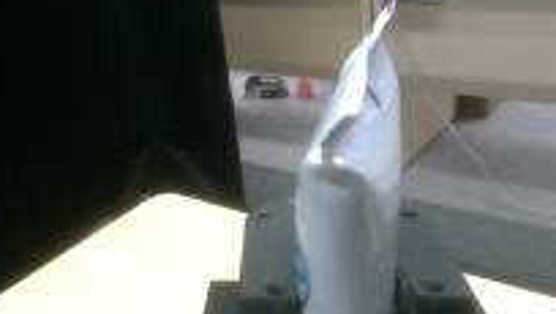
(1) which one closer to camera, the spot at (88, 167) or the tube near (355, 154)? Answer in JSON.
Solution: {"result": "tube near (355, 154)"}
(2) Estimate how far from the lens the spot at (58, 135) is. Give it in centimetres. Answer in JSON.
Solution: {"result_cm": 144.3}
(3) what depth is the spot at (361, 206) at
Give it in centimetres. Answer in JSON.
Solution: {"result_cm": 7.4}
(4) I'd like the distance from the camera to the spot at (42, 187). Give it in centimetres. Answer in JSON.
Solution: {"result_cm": 142.4}
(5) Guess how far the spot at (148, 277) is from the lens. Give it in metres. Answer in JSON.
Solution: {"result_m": 0.543}
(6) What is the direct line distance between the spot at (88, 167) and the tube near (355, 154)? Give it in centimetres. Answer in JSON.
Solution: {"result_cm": 153.5}
